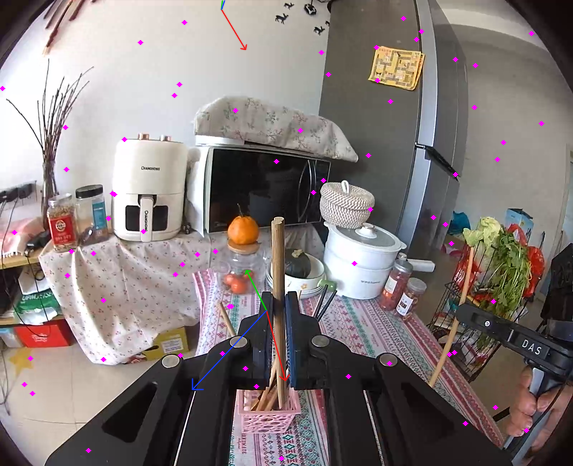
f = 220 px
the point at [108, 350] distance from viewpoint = 18.0 inches
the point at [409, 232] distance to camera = 29.2 inches
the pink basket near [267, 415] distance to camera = 8.4 inches
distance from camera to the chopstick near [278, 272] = 4.6 inches
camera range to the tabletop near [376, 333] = 19.3 inches
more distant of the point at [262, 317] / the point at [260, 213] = the point at [260, 213]
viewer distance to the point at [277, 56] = 30.8 inches
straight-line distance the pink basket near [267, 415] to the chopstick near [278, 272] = 8.9 inches
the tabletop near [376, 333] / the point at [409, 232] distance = 17.6 inches
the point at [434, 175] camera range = 27.4 inches
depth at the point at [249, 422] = 8.6 inches
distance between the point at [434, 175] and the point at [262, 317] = 36.3 inches
